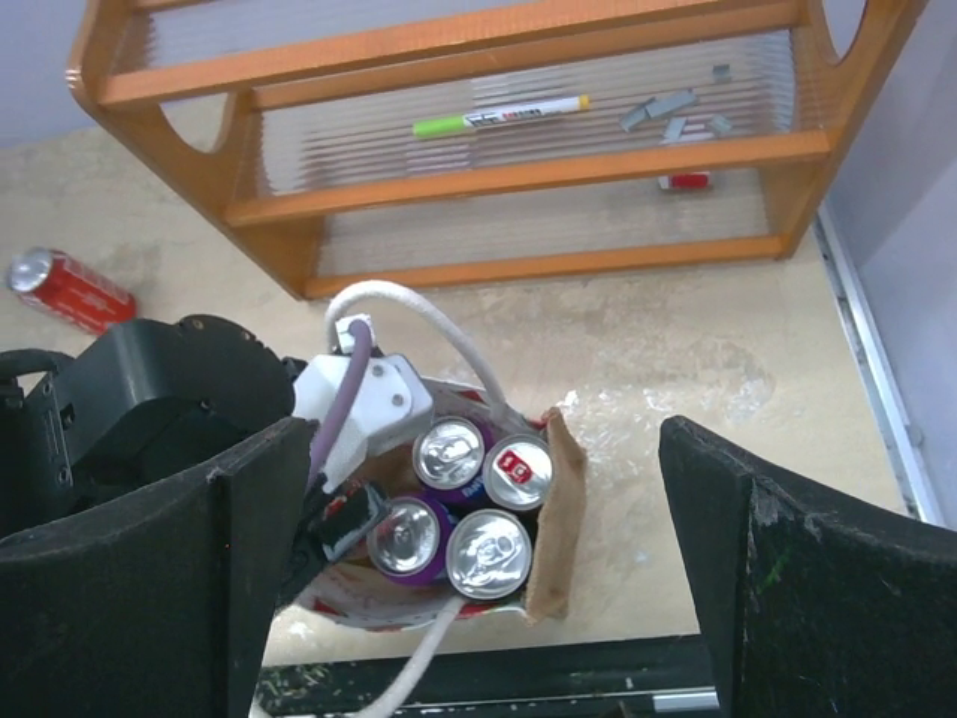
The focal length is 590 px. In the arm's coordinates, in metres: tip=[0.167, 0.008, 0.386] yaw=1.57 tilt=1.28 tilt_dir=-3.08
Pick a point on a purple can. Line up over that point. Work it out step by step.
Purple can: at (407, 545)
Where the gripper would land: (578, 545)
Error right in the picture ~ -0.112 m
Error up in the picture ~ -0.005 m
Picture right, in the arm's axes = (cos(yaw), sin(yaw)) = (cos(1.57), sin(1.57)) = (0.001, 1.000)
Picture up, in the arm's axes = (-sin(yaw), cos(yaw)) = (-1.000, 0.001)
Move = error right * picture right + error up * picture up = -0.112 * (0.001, 1.000) + (-0.005) * (-1.000, 0.001) = (0.005, -0.112) m
Target = tip + move = (0.167, 0.008) + (0.005, -0.112) = (0.172, -0.104) m
Length of the move = sqrt(0.005**2 + (-0.112)**2) = 0.112 m
Lined up before moving (within 0.02 m)? 0.112 >= 0.02, so no
